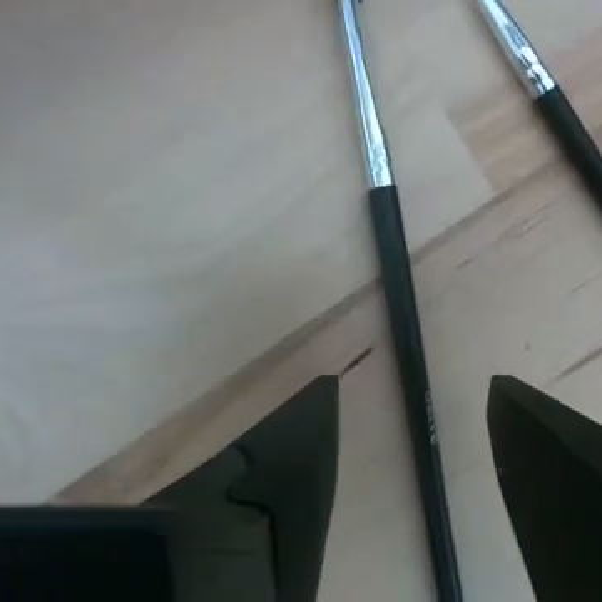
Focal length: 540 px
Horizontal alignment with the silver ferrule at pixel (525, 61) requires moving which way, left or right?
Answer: right
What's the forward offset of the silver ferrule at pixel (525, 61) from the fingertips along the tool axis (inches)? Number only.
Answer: 1.7
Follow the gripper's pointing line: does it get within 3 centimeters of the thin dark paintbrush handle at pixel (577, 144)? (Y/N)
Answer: N
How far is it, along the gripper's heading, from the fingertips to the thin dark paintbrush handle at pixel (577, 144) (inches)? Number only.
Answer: 1.5
